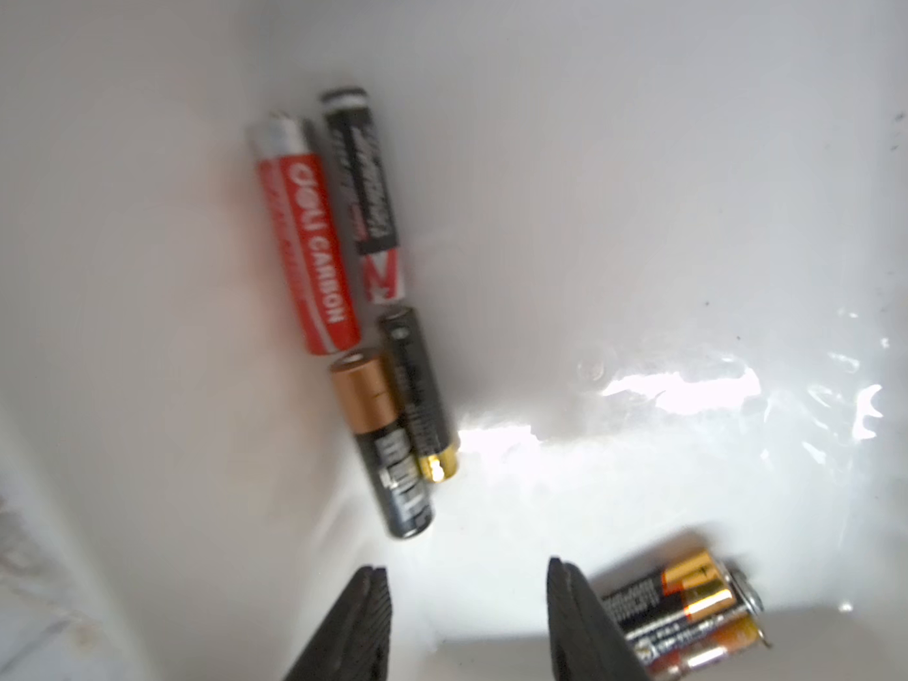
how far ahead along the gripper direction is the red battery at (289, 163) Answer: 3.2 centimetres.
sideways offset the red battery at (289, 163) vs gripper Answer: 3.7 centimetres to the left.
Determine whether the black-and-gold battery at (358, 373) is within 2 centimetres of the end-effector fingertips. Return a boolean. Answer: False
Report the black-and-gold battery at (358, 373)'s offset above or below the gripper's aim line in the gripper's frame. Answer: 3.6 centimetres up.
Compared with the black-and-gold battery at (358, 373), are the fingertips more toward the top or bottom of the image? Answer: Bottom.
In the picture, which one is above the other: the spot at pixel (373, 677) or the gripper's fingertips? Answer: The gripper's fingertips.
